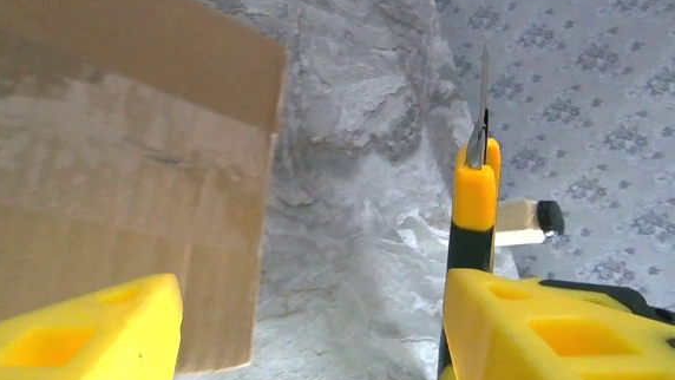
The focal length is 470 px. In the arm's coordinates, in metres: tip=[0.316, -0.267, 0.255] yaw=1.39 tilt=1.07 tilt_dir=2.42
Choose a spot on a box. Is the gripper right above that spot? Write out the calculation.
Box: pixel (99, 112)
Spot straight below the gripper: (152, 303)
Error right in the image ~ -0.026 m
Error up in the image ~ 0.055 m
Image right, in the arm's axes = (cos(yaw), sin(yaw)) = (cos(1.39), sin(1.39)) = (0.180, 0.984)
Image up, in the arm's axes = (-sin(yaw), cos(yaw)) = (-0.984, 0.180)
Move = error right * image right + error up * image up = -0.026 * (0.180, 0.984) + 0.055 * (-0.984, 0.180) = (-0.059, -0.016) m
Goal = tip + move = (0.316, -0.267) + (-0.059, -0.016) = (0.257, -0.283) m
Distance to move = sqrt((-0.059)**2 + (-0.016)**2) = 0.061 m
Lined up (within 0.02 m)? 0.061 >= 0.02, so no
